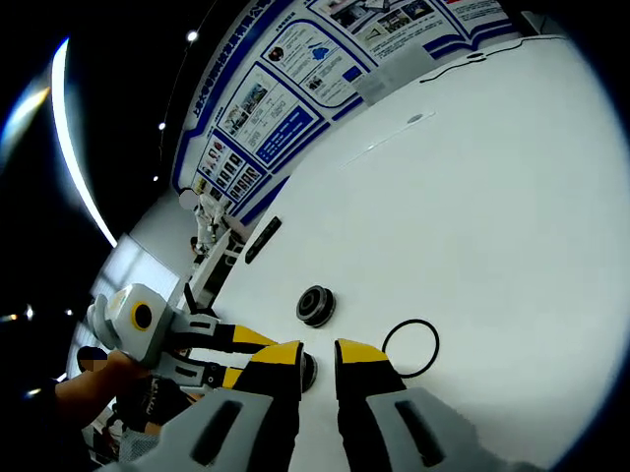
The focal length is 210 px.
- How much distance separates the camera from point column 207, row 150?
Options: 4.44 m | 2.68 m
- 2.68 m
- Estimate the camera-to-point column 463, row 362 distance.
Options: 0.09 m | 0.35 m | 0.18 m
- 0.09 m
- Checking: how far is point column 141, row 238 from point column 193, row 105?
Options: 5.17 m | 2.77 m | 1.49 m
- 2.77 m
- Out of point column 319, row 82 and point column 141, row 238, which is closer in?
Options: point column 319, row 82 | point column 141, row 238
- point column 319, row 82
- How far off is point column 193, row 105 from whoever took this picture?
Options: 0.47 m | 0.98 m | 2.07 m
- 2.07 m
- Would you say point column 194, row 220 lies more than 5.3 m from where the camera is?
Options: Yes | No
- No
